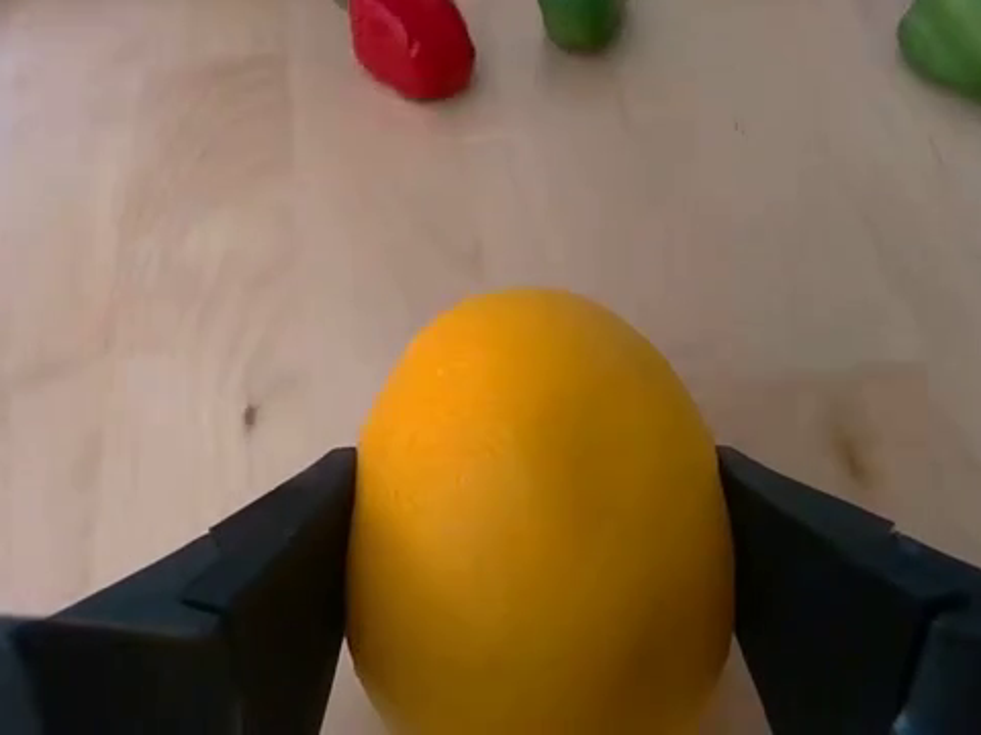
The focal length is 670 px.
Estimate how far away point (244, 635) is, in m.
0.064
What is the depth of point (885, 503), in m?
0.126
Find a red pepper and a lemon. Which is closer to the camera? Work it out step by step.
Red pepper: at (413, 47), depth: about 17.1 cm
Lemon: at (540, 554), depth: about 7.4 cm
Comparison: 7.4 < 17.1
Closer: lemon
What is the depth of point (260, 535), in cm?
7.5
